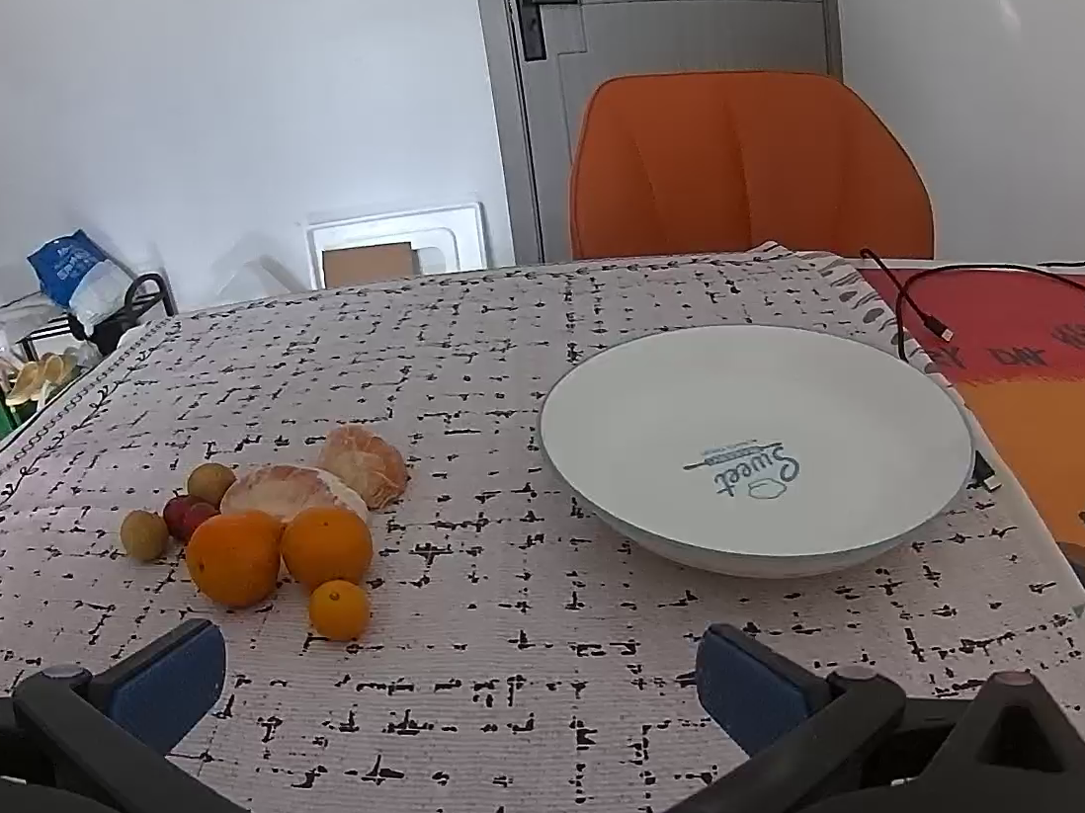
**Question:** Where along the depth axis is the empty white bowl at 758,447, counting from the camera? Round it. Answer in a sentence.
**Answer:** The camera is separated from the empty white bowl at 758,447 by 35 cm.

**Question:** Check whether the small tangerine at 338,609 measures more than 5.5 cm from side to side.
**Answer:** No

